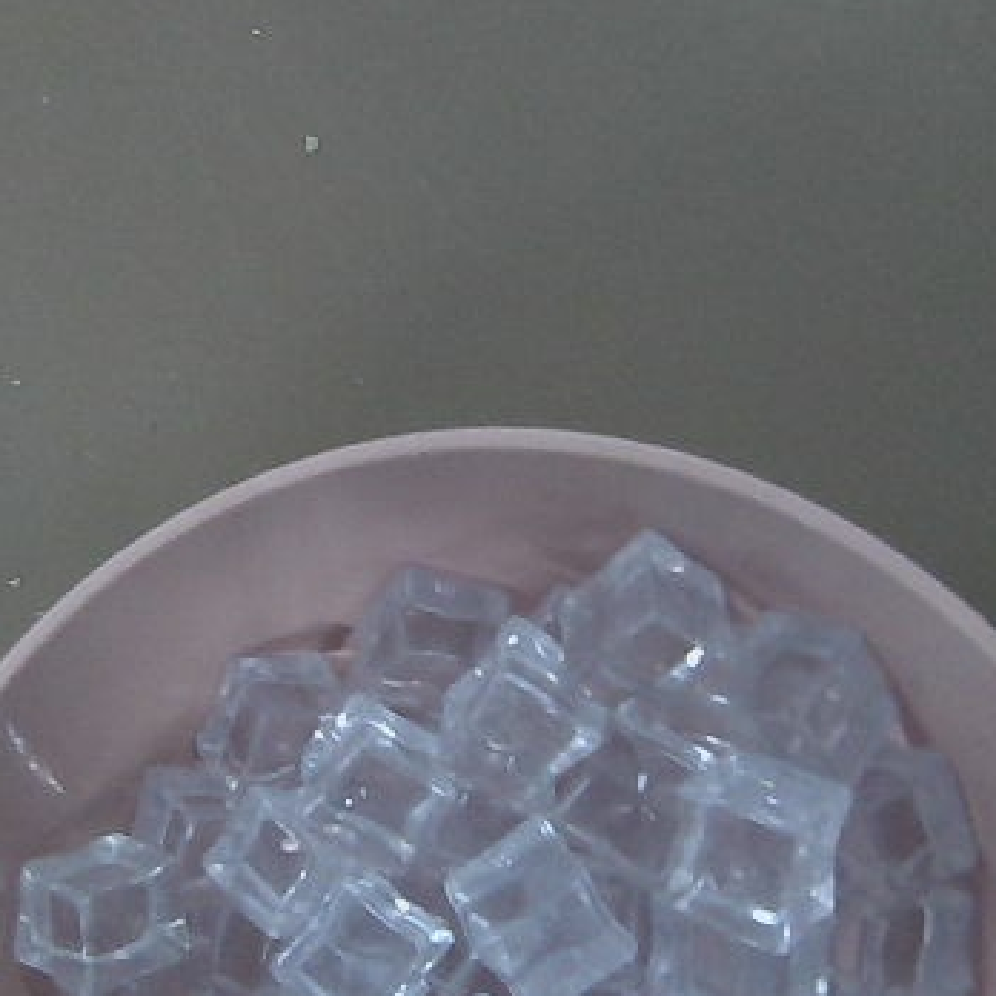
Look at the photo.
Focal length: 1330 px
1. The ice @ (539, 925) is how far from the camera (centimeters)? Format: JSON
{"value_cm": 22.7}
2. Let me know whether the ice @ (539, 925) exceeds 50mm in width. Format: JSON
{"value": false}
